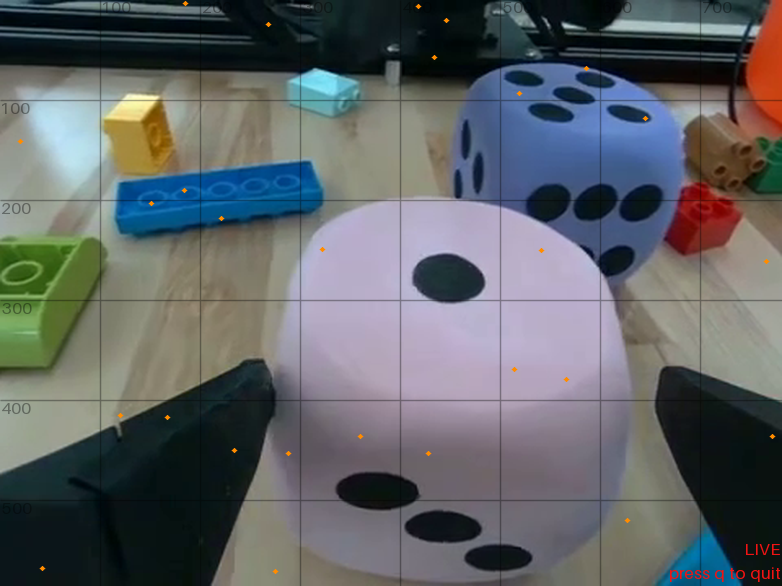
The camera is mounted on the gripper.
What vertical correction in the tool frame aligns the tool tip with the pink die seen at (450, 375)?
up: 5 mm
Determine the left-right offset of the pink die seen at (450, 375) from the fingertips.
left: 4 mm
